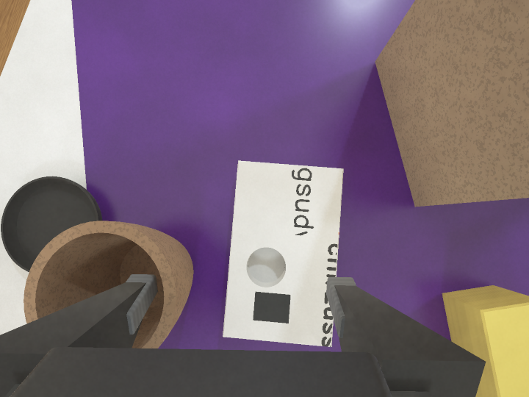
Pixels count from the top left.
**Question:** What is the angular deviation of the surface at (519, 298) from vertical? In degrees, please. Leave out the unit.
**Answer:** 0

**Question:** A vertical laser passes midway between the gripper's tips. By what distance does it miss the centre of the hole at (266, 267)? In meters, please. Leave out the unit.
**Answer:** 0.009

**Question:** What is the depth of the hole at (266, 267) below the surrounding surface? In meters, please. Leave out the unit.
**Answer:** 0.011

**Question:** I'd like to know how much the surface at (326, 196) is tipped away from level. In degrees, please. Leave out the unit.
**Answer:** 0

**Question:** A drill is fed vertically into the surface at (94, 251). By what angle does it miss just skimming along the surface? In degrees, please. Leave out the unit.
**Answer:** 8

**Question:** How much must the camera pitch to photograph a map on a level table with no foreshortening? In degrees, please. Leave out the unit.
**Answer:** 4

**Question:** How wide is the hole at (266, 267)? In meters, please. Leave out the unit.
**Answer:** 0.019

